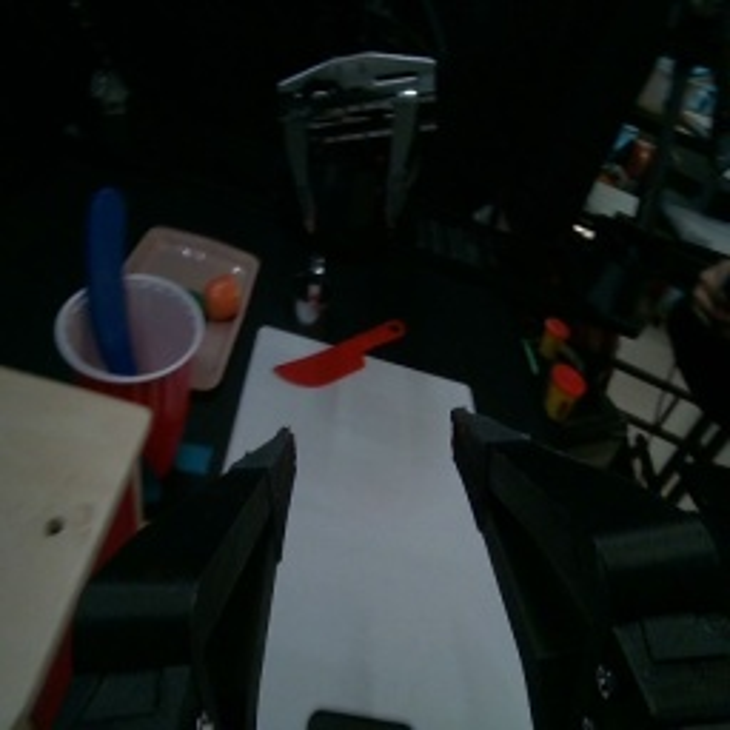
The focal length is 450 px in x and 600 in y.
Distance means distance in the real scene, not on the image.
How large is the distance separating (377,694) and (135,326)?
0.979 feet

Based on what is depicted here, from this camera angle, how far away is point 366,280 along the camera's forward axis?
2.153 ft

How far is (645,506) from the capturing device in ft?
0.268

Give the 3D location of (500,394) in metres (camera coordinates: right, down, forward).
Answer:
(0.186, 0.026, 0.576)

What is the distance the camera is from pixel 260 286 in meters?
0.584

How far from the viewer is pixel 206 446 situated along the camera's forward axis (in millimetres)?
419

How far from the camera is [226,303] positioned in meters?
0.516

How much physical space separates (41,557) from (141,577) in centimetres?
19.8

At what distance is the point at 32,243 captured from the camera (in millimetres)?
526

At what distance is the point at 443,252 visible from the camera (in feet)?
2.437

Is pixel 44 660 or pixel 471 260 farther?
pixel 471 260

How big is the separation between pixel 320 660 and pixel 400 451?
7.36 inches

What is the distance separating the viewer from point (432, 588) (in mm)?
388

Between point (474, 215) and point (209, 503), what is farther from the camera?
point (474, 215)

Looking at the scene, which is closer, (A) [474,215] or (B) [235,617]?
(B) [235,617]

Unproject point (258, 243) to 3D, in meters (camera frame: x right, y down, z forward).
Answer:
(-0.143, -0.135, 0.641)

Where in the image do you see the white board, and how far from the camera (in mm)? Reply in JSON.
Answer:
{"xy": [372, 486], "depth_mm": 437}

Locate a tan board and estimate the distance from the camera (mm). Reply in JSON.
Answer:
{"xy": [178, 272], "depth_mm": 560}

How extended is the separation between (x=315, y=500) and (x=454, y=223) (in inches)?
21.20
